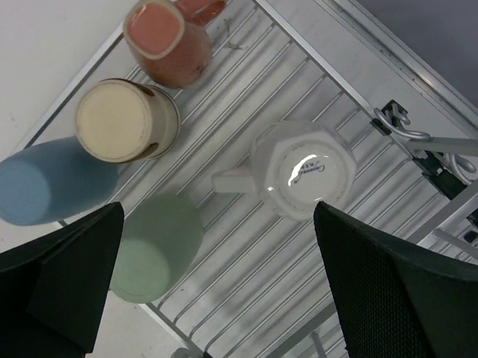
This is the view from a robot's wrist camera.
In a NumPy image array indexed as img[row, col] with row 0 at the top, is the row index of the handle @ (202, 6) smaller than that of the green cup @ (164, 229)? -> yes
For a viewer looking at a mirror reflection of this photo, which item sits on the right-hand side, the white cup @ (301, 167) or the green cup @ (164, 229)? -> the green cup
If the image is read out row by row starting from the top, is the salmon-pink cup @ (167, 39) reached after the white cup @ (301, 167)? -> no
If the white cup @ (301, 167) were pulled directly toward the handle, would it move to the left or right in the image? -> left
In a list sorted by increasing x-coordinate, would an object exactly at the image centre come after or before the green cup @ (164, 229)? -> after
If the photo is revealed on screen with a downward wipe, which of the white cup @ (301, 167) or the handle shows up first? -> the handle
